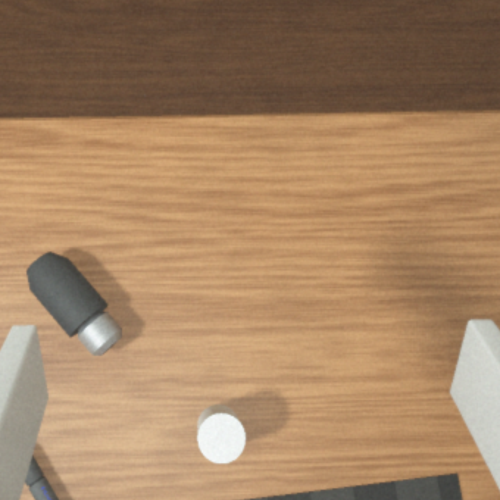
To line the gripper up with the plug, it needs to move 0.059 m left.
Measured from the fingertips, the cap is 0.121 m away.
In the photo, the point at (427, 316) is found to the right of the gripper.
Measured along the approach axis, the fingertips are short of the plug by 0.107 m.
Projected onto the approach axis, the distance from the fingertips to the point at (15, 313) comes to 0.120 m.
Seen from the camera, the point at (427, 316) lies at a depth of 0.260 m.
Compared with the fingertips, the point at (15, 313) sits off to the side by 0.088 m left.
